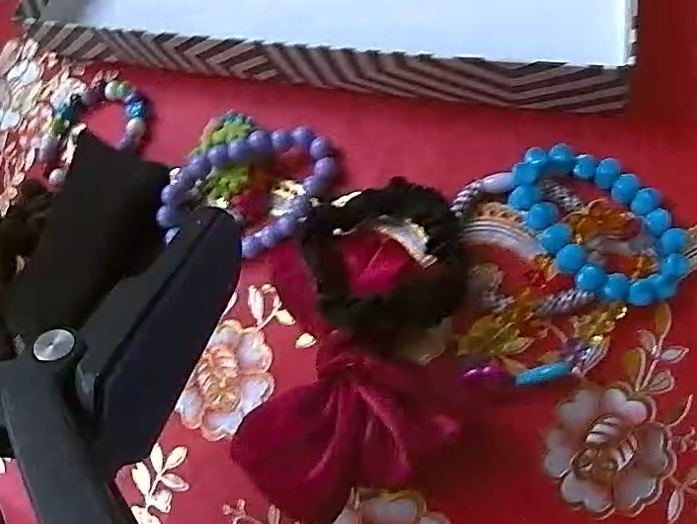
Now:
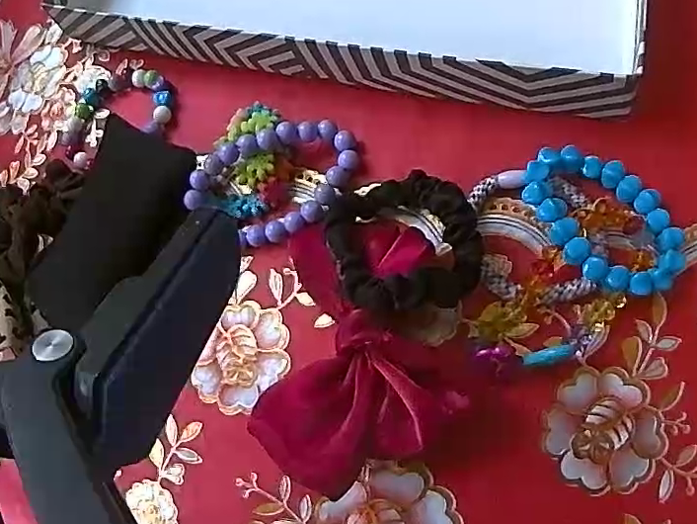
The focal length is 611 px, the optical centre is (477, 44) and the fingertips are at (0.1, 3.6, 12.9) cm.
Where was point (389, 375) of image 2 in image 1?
[372, 399]
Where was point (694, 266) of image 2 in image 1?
out of view
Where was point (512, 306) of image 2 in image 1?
[503, 321]
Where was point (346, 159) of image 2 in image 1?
[323, 167]
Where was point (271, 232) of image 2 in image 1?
[247, 248]
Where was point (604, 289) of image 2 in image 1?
[602, 299]
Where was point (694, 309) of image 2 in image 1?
out of view
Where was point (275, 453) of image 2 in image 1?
[260, 481]
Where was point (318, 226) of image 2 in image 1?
[295, 241]
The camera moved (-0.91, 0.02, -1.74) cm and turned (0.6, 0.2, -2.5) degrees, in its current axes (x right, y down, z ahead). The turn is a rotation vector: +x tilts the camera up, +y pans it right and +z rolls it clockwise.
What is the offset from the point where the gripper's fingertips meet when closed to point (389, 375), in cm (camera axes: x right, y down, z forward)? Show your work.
Same point in image 1: (372, 399)
Lens distortion: too large to triangulate
Depth by eye ≈ 18.2 cm
Right of the camera ≈ -2.9 cm
Down from the camera ≈ 11.1 cm
Offset = (right, down, depth) - fingertips = (-2.9, 11.1, 18.2) - (0.1, 3.6, 12.9) = (-3.0, 7.5, 5.3) cm
Between the fingers? no
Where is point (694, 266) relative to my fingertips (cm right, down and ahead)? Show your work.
Same point in image 1: out of view, so can't triangulate
Depth by eye ≈ 21.9 cm
Right of the camera ≈ 8.6 cm
Down from the camera ≈ 8.7 cm
Offset = (right, down, depth) - fingertips = (8.6, 8.7, 21.9) - (0.1, 3.6, 12.9) = (8.5, 5.1, 9.0) cm
Between the fingers? no
